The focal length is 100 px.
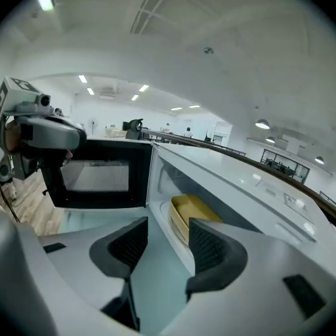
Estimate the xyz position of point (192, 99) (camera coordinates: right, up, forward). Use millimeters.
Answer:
(723, 2032, 2546)

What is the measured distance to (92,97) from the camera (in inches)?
155.49

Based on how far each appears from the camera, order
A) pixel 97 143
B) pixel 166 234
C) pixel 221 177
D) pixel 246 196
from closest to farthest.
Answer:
pixel 246 196
pixel 221 177
pixel 97 143
pixel 166 234

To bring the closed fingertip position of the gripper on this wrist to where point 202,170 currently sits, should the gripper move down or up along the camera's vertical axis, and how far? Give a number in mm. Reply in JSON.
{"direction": "up", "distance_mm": 50}

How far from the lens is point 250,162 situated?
48.9cm

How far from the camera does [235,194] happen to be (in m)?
0.099

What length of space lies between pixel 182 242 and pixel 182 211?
0.099 metres

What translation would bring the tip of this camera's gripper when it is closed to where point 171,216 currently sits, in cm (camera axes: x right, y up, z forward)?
(1.5, -9.0, 16.8)

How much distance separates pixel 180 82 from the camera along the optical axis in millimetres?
2116

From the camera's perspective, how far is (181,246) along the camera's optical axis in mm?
216

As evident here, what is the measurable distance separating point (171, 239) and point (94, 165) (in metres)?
0.304

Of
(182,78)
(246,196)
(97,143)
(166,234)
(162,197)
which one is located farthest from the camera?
(182,78)

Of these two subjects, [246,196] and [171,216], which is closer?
[246,196]

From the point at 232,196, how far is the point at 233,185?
13 millimetres

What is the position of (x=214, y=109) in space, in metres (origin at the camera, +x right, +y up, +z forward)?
(1.590, 2.031, 2.942)

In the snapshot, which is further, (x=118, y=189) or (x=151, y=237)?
(x=118, y=189)

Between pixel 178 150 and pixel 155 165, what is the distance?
0.096m

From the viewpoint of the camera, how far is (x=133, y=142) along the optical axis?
0.250 metres

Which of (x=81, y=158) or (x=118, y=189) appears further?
(x=118, y=189)

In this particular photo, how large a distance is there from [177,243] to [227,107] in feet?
13.850

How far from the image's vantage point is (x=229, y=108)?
3002 mm

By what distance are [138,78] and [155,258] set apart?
9.808 ft

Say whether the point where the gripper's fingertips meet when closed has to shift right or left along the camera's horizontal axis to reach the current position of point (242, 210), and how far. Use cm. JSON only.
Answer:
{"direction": "right", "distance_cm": 8.9}

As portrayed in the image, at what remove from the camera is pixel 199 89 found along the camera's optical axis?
2.336m

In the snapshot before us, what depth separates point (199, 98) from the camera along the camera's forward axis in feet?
8.415

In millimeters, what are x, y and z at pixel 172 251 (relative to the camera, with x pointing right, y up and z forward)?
(11, -230, 226)

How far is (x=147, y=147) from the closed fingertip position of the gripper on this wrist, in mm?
202
